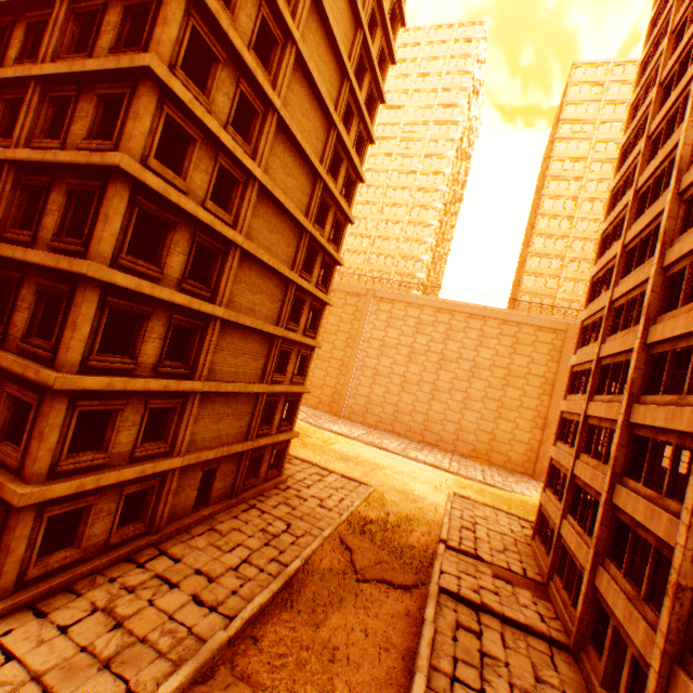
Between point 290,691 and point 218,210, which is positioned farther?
point 218,210

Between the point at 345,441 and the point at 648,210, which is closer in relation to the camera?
the point at 648,210

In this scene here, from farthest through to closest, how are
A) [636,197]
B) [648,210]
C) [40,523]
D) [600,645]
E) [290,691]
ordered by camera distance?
[636,197], [648,210], [600,645], [40,523], [290,691]

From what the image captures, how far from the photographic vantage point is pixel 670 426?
404 inches

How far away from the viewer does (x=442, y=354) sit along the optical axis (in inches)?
1762

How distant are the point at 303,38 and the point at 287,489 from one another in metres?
24.0

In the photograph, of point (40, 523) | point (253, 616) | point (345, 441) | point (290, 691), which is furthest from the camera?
point (345, 441)

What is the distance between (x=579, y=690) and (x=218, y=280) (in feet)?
61.9

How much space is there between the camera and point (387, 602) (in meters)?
13.5

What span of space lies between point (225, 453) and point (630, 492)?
52.7 ft

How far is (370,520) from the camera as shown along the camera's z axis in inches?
753

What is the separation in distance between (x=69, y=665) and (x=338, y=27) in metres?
26.8

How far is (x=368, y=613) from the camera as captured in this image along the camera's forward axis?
1273 cm

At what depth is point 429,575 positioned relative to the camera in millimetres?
16062

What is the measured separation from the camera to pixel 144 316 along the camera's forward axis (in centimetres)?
1145

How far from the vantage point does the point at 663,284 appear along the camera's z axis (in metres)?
13.1

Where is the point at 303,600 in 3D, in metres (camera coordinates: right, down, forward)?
(-1.58, 9.39, 12.82)

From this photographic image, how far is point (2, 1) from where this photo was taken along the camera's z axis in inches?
496

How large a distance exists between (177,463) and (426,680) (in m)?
10.9

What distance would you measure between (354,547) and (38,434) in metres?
13.5

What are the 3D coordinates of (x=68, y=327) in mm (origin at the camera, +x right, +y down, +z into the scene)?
(-7696, -525, 9602)

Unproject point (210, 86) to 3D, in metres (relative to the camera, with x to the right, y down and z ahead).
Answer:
(-4.64, -8.90, 11.84)

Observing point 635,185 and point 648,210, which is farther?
point 635,185
